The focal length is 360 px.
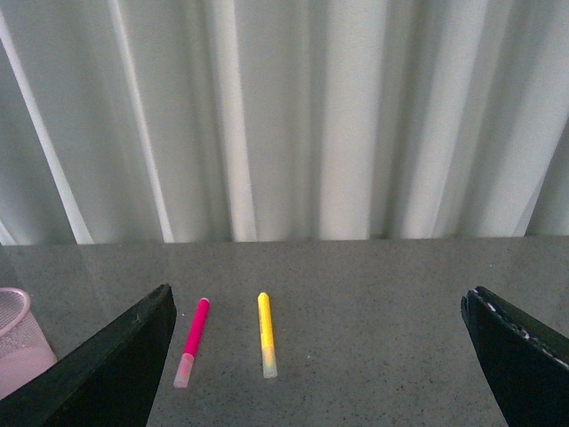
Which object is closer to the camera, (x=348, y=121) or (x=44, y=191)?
(x=348, y=121)

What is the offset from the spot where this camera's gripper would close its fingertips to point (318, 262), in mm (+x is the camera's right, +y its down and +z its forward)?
(48, 53, 492)

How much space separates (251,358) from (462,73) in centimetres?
49.1

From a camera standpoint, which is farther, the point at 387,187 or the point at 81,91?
the point at 387,187

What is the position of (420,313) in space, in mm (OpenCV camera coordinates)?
(187, 133, 488)

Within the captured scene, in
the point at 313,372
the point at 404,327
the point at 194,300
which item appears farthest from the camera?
the point at 194,300

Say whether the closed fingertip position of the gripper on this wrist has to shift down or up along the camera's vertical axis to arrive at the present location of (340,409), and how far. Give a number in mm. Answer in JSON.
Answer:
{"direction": "down", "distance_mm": 179}

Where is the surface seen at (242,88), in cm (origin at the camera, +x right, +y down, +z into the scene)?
(-6.2, -18.9, 51.7)

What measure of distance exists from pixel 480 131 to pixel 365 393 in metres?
0.470

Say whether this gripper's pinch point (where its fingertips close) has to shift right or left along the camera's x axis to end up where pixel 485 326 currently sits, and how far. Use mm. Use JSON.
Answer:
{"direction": "right", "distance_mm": 43}

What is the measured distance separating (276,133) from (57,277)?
42.9 centimetres

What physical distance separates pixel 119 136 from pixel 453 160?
0.571m

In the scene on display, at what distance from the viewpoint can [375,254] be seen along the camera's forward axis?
0.606 meters

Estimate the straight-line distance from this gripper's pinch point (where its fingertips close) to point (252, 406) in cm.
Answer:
33.1

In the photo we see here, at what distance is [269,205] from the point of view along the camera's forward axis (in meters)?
0.646

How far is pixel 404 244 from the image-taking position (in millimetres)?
633

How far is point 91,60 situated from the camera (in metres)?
0.537

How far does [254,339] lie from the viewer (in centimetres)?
45.4

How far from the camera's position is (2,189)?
0.614m

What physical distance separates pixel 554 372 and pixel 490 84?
604 millimetres

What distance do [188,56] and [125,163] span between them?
0.226 meters

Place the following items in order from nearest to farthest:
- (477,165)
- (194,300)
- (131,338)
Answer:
1. (131,338)
2. (194,300)
3. (477,165)

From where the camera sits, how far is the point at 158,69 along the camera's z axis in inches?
20.15

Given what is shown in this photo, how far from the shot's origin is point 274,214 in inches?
26.06

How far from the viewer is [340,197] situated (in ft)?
2.084

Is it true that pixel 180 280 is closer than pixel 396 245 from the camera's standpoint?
Yes

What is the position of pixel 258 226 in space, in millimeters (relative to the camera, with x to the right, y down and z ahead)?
(-50, 16, 658)
